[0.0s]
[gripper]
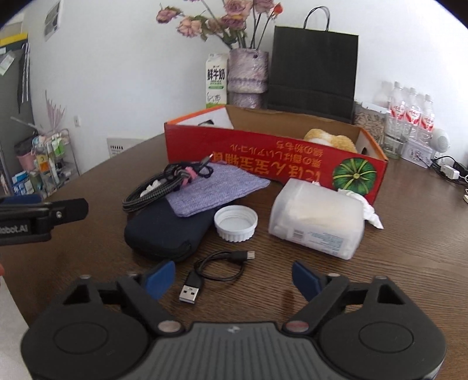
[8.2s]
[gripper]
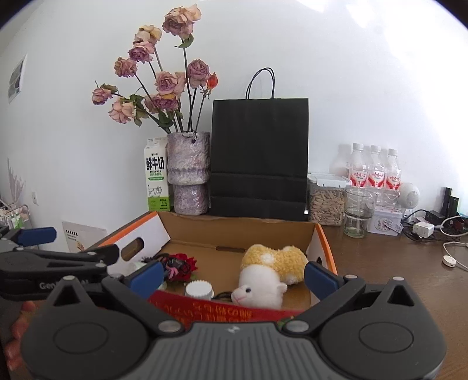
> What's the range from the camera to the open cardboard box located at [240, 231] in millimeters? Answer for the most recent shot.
414
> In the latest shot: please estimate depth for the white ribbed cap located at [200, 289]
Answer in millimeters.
286
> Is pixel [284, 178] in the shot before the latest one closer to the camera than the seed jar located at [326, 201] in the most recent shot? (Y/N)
Y
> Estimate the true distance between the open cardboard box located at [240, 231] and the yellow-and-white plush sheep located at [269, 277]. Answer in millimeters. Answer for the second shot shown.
162
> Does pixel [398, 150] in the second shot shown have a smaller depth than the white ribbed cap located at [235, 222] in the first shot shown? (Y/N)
N
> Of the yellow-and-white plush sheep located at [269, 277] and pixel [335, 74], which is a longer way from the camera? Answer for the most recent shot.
pixel [335, 74]
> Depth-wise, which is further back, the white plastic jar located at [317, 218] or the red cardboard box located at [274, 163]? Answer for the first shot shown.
red cardboard box
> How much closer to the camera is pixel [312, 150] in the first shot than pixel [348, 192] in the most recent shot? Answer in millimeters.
239
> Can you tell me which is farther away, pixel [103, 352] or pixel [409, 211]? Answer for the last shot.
pixel [409, 211]
